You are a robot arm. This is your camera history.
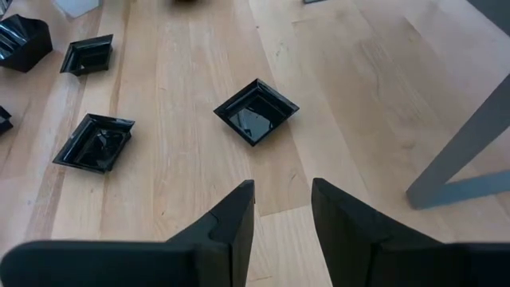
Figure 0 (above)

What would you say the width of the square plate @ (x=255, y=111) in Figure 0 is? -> 62 millimetres
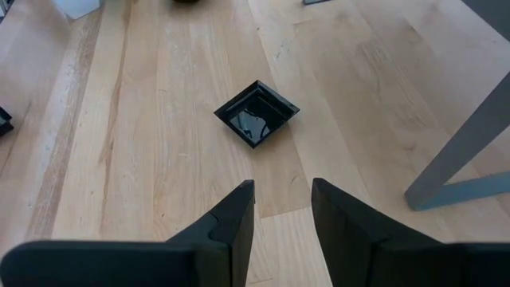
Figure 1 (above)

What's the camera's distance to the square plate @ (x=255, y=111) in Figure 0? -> 272 millimetres
